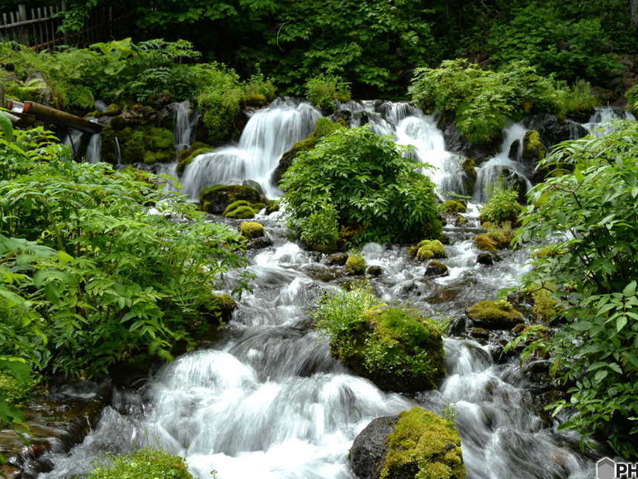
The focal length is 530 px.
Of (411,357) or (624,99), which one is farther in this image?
(624,99)

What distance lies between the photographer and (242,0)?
714 inches

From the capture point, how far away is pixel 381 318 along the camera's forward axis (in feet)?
18.0

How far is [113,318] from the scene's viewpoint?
16.4ft

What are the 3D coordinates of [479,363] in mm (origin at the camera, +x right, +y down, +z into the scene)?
(1686, 1304, 5487)

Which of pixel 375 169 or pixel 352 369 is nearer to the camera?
pixel 352 369

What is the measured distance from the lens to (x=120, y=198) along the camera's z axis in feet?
17.0

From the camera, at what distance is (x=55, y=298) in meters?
2.24

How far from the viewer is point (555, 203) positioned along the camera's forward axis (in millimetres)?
3932

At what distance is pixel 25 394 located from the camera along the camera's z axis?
4.67m

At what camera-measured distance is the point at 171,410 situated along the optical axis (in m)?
4.92

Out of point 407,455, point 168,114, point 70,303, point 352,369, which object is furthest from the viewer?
point 168,114

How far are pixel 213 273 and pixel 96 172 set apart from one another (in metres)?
1.58

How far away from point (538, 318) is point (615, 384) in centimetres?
262

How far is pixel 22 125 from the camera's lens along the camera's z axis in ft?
34.6

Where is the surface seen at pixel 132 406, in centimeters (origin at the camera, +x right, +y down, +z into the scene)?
(-169, 152, 492)

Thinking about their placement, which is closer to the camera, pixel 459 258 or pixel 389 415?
pixel 389 415

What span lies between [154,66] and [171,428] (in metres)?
13.8

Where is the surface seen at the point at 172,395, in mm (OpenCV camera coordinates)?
(-1387, 1481, 5117)

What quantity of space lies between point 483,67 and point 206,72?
948 centimetres

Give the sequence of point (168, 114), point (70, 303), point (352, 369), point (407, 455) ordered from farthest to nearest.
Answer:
point (168, 114) > point (352, 369) > point (70, 303) > point (407, 455)

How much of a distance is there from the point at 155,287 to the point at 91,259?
0.78 metres

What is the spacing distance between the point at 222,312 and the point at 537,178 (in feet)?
30.8
